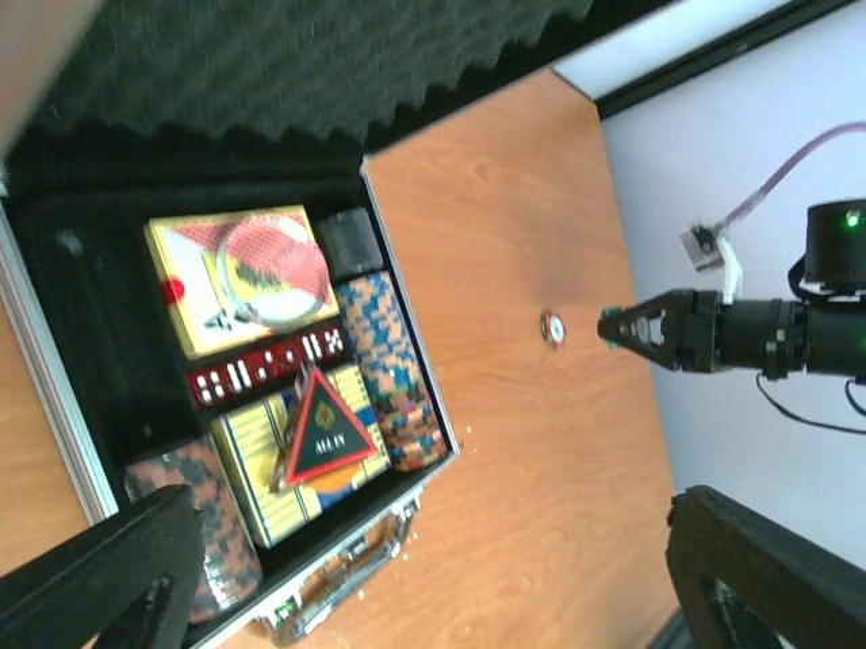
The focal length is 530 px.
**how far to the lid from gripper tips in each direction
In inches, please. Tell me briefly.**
You'd move 4.0 inches left, 2.8 inches up and 5.9 inches forward.

